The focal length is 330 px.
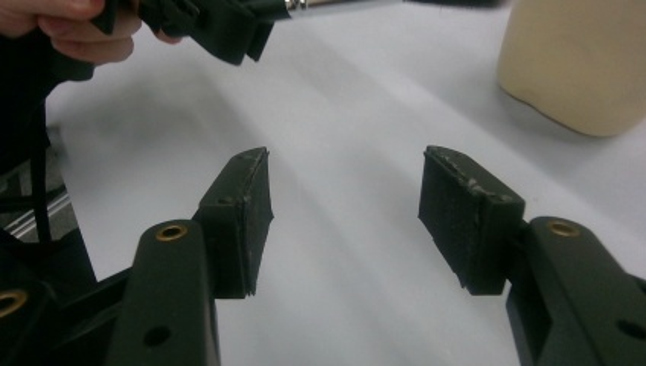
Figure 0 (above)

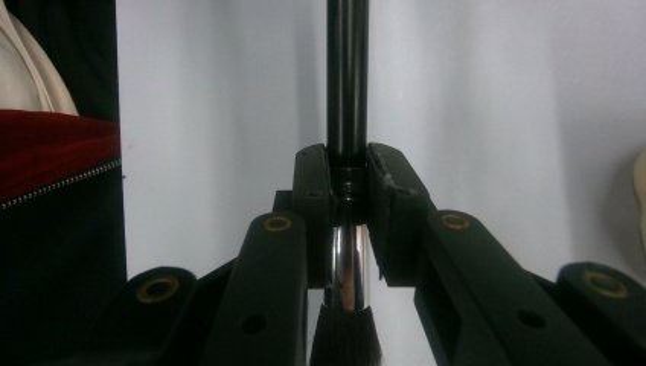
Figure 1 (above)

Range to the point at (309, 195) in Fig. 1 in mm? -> 75
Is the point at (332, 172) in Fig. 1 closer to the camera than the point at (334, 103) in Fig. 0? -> Yep.
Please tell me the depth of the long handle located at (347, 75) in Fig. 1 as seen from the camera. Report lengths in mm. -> 90
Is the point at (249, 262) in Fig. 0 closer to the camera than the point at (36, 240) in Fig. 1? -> Yep.
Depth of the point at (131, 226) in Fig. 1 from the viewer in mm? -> 206
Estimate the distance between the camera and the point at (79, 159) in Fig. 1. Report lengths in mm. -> 215
